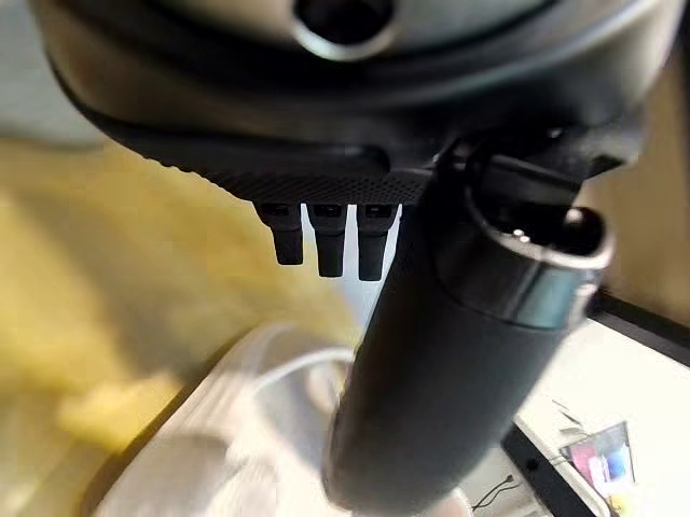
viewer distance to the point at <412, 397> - 6.6 cm
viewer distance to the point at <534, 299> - 5.0 cm
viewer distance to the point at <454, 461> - 7.5 cm
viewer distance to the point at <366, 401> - 7.5 cm
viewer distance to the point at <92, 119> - 5.8 cm
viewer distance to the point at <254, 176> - 7.6 cm
